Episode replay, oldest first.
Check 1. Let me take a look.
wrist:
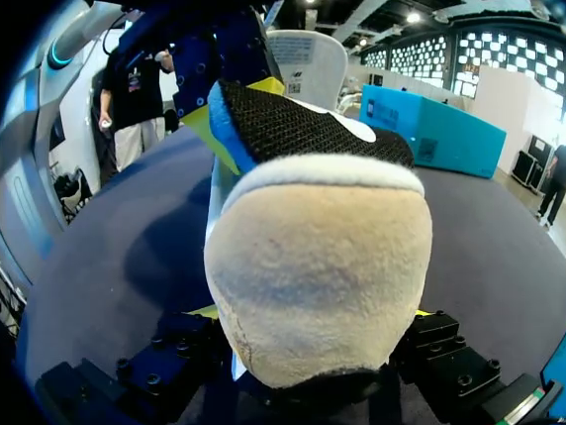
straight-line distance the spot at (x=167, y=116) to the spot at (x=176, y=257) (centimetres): 343
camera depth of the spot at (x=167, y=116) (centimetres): 268
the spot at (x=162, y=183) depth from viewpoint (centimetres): 30
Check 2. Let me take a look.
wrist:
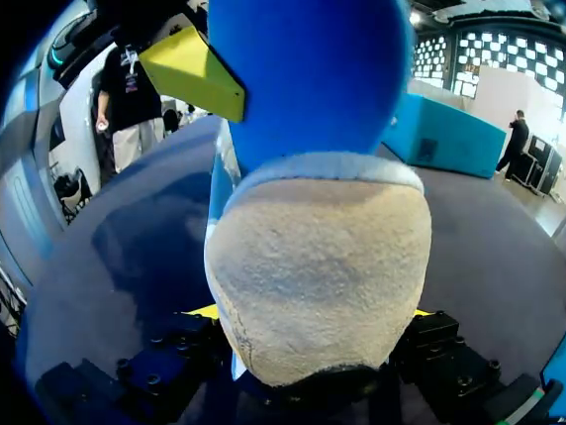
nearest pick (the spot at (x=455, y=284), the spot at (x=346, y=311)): spot at (x=346, y=311)
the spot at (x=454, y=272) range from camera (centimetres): 14
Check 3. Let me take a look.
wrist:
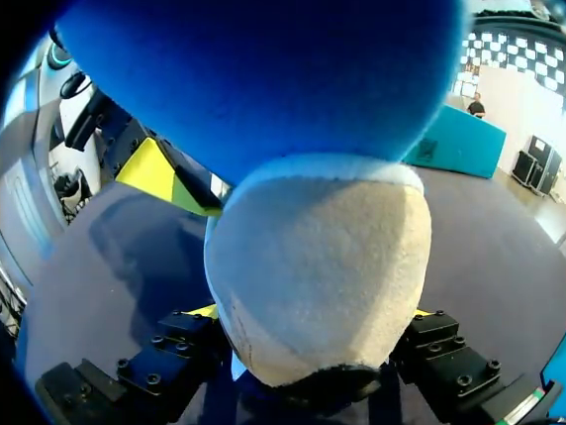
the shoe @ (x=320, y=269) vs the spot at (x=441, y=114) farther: spot at (x=441, y=114)
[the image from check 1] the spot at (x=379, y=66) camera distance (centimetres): 518
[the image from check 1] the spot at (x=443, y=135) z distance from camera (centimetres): 30
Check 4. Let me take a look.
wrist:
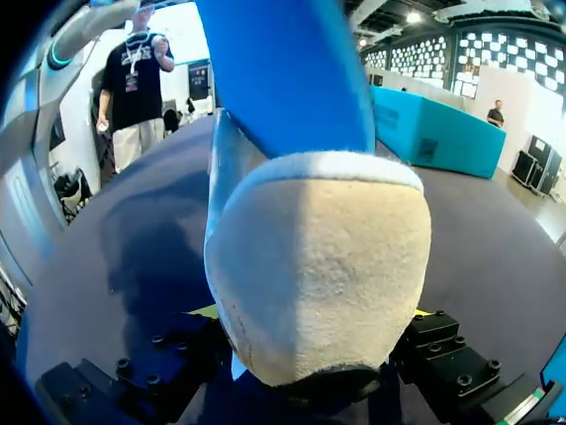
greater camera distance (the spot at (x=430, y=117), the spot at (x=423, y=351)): spot at (x=430, y=117)
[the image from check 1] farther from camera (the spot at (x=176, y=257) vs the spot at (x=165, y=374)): spot at (x=176, y=257)
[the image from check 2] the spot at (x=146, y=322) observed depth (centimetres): 12
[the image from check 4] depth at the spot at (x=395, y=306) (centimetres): 5
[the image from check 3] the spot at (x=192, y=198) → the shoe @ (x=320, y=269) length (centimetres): 5
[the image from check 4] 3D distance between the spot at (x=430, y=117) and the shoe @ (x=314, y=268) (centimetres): 39
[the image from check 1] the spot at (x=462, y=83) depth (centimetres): 364
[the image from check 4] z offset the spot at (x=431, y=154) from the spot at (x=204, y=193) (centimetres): 5
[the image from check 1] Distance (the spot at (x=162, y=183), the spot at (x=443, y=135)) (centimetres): 52
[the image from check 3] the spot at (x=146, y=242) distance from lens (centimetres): 19
